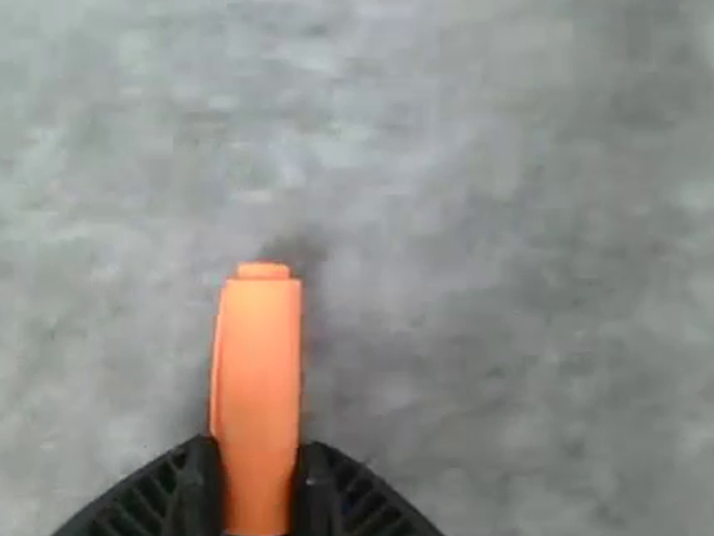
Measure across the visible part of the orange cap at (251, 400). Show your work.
Actual size ≈ 1.4 cm
Endpoints: (210, 400), (298, 400)
Apparent size = 298 − 210 = 88 px
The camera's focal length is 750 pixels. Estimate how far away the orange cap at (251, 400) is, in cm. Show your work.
Depth = focal length × actual size ÷ apparent size = 750 × 1.4 ÷ 88 = 11.9 cm
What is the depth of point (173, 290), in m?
0.121
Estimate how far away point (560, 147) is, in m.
0.124
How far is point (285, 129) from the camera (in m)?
0.121
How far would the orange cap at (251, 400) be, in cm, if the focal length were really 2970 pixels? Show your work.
Depth = focal length × actual size ÷ apparent size = 2970 × 1.4 ÷ 88 = 47.2 cm
